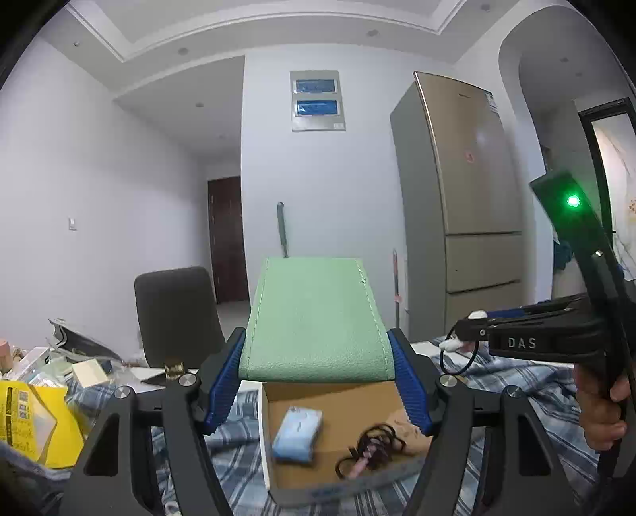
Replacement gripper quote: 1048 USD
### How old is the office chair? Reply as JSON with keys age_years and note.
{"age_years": null, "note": "can't tell the chair's age from a photo"}

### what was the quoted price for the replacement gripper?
1048 USD

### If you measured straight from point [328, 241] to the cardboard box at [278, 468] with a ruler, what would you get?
1.26 m

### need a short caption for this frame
Gripper holding a green case above an open box

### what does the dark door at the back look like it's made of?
It looks like it's made of dark wood.

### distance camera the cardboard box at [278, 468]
0.19 m

